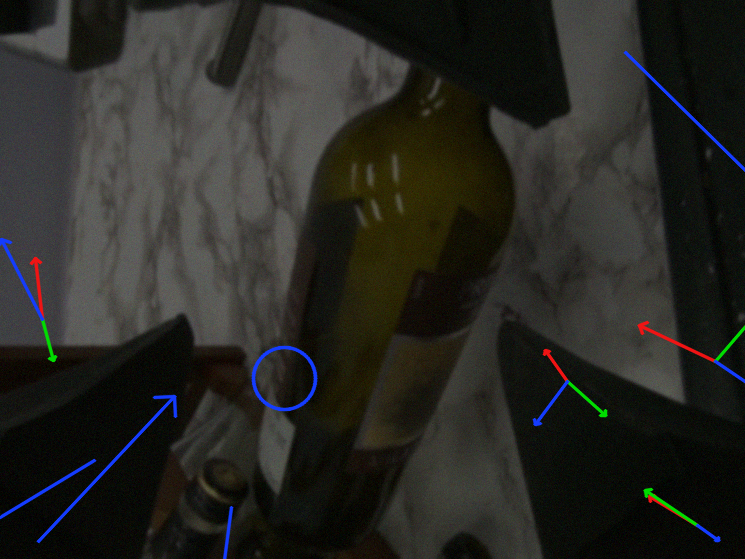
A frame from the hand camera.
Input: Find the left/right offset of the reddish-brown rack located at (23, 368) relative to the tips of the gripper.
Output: Probably 21.1cm to the left.
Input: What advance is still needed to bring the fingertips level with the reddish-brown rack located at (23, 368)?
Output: Close to 7.8cm.
